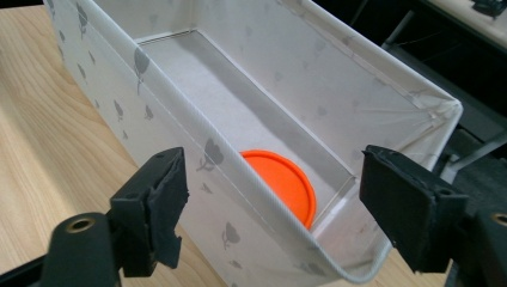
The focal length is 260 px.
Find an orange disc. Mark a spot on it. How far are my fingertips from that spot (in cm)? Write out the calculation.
Where the fingertips would meet: pixel (273, 158), depth ~ 11.2 cm
Orange disc: pixel (281, 184), depth ~ 39.1 cm
Forward = object depth - fingertip depth = 39.1 - 11.2 = 27.9 cm
Right of the fingertips ~ 3.4 cm
Down from the fingertips ~ 5.6 cm
Straight-line distance = sqrt(forward**2 + right**2 + down**2) = sqrt(27.9**2 + 3.4**2 + 5.6**2) = 28.7 cm
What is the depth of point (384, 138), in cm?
38.4
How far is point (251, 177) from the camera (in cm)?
15.9
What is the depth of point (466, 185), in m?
1.55
